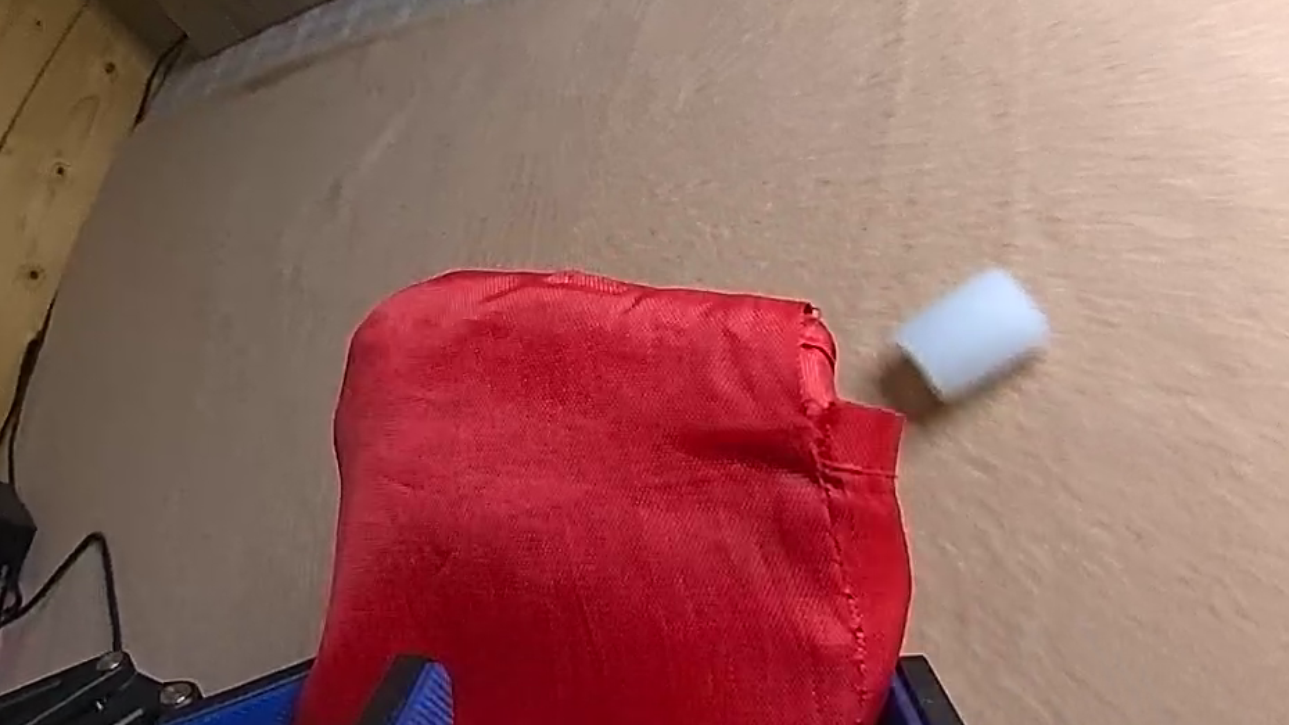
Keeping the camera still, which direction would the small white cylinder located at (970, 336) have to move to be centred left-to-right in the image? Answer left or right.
left

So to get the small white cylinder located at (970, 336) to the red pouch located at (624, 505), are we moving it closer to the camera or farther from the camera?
closer

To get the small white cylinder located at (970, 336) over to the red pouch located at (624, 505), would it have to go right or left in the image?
left

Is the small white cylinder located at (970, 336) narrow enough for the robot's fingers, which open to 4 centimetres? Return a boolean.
true

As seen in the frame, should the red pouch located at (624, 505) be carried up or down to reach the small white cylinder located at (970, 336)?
up

